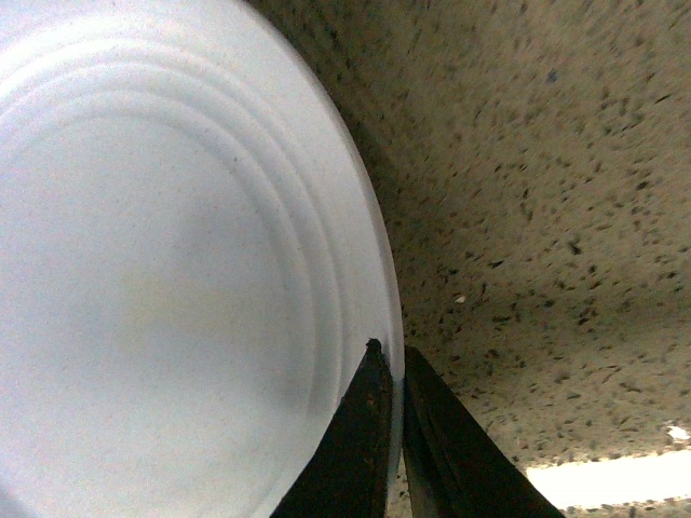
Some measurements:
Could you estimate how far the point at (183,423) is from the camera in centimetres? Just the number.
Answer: 13.1
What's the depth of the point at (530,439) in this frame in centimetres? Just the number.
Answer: 11.8
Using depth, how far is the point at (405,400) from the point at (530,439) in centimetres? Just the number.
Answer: 5.8
